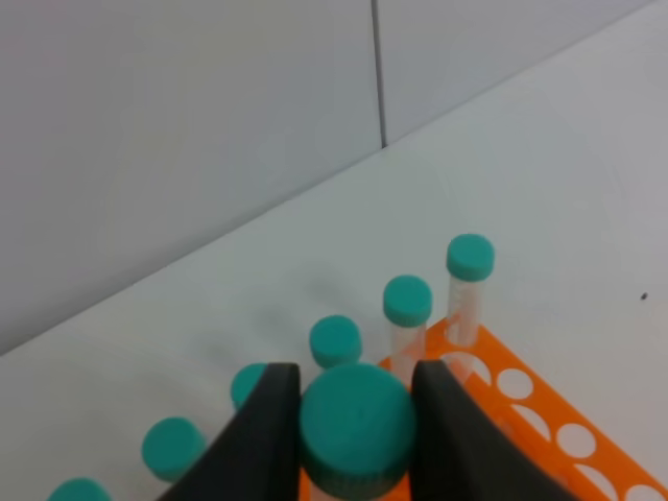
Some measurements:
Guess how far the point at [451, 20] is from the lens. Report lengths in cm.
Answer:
About 47.3 centimetres.
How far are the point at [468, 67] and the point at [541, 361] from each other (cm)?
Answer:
About 25.7 centimetres.
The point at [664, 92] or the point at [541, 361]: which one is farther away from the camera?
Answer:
The point at [664, 92].
